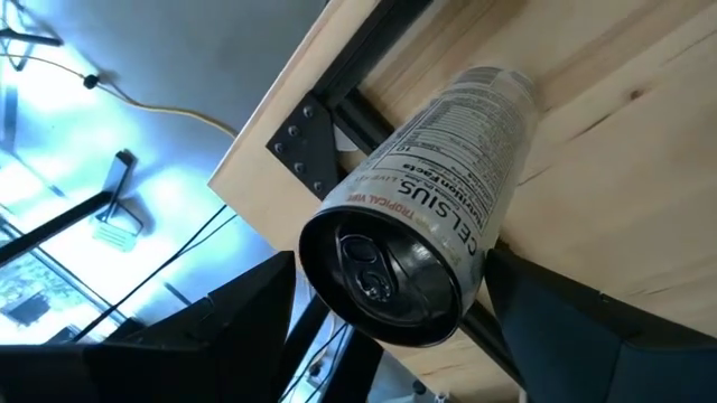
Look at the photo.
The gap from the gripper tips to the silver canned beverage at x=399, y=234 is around 2 cm.
